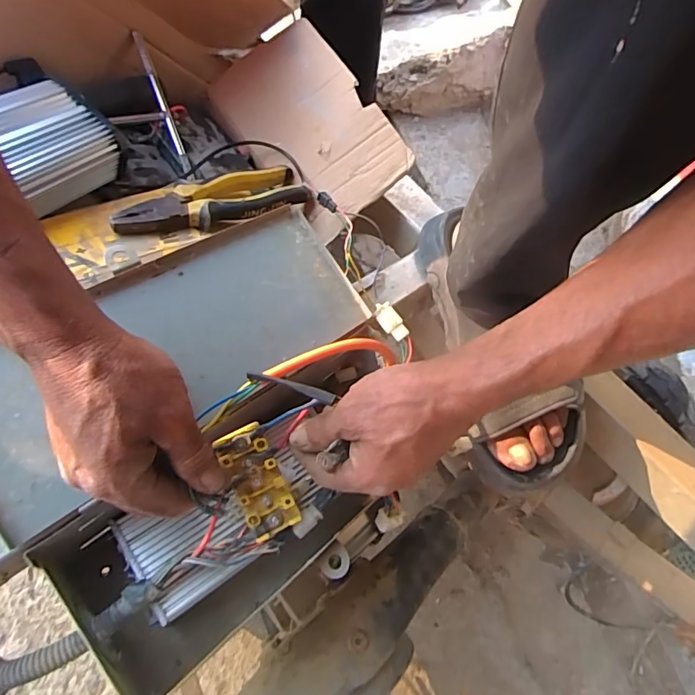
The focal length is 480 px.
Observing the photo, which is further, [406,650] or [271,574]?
[406,650]

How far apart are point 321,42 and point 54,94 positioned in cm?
28.6

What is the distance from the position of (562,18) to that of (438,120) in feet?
3.03

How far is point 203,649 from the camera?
37.3 cm

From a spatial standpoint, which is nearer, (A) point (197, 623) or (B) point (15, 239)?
(B) point (15, 239)

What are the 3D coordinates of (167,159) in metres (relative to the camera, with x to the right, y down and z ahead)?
(-0.198, -0.207, 0.533)

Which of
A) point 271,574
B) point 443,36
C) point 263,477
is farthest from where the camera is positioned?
point 443,36

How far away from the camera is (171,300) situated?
0.38 metres

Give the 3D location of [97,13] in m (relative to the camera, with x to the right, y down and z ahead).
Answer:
(-0.246, -0.329, 0.475)

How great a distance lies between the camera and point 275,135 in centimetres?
53.6

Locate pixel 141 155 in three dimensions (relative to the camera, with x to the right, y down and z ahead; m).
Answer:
(-0.218, -0.203, 0.511)

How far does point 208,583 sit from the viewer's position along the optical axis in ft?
1.16

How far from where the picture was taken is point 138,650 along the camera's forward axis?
0.36 meters

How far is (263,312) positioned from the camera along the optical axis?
0.40 metres

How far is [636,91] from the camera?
18.2 cm

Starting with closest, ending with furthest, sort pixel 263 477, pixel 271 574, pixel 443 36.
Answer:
pixel 263 477, pixel 271 574, pixel 443 36

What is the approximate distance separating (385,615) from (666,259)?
43.7 centimetres

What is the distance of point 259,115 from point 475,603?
2.839 ft

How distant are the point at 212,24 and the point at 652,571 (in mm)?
801

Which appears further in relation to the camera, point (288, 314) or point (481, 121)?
point (481, 121)

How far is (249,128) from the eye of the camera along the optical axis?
0.55 metres

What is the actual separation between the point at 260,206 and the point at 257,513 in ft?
0.94

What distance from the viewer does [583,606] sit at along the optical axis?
89.0 centimetres
